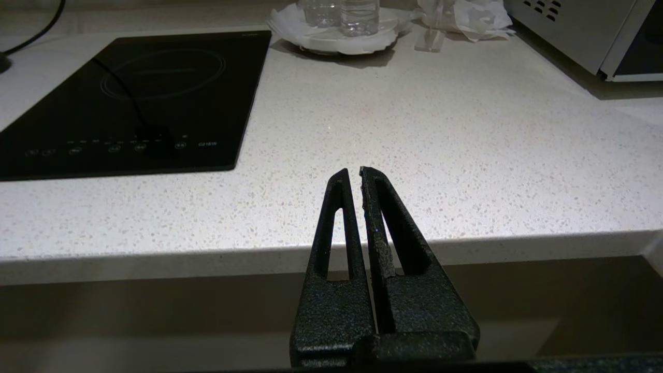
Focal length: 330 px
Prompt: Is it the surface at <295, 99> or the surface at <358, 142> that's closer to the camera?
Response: The surface at <358, 142>

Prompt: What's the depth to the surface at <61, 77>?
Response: 21.5 in

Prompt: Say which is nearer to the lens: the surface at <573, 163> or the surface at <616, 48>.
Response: The surface at <573, 163>

